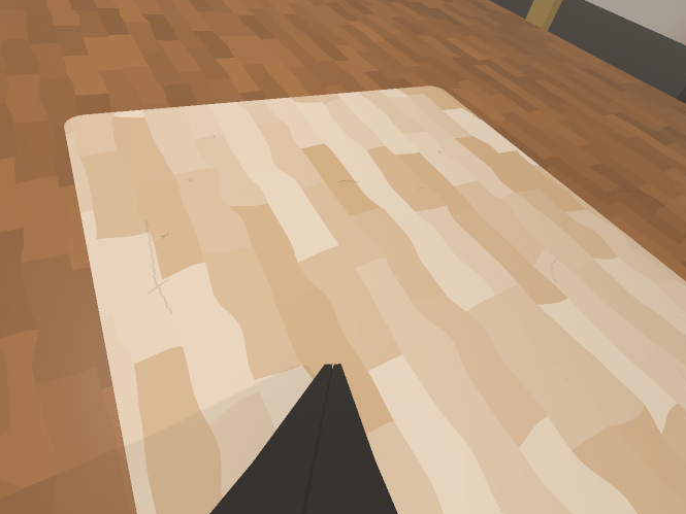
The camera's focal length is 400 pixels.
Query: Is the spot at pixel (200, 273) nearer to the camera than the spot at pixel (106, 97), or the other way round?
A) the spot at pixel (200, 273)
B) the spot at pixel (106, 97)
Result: A
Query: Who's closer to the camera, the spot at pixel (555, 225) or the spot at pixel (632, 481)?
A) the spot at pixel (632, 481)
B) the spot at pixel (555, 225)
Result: A
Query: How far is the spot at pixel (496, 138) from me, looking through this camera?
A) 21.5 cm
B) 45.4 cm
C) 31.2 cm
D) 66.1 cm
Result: C
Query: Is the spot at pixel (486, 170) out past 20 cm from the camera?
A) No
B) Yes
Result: B
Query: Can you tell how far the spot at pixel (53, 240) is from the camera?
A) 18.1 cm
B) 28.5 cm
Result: A
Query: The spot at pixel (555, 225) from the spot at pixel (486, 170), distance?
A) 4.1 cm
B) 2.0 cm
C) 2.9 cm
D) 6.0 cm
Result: D
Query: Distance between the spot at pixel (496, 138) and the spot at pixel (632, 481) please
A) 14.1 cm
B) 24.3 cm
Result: B
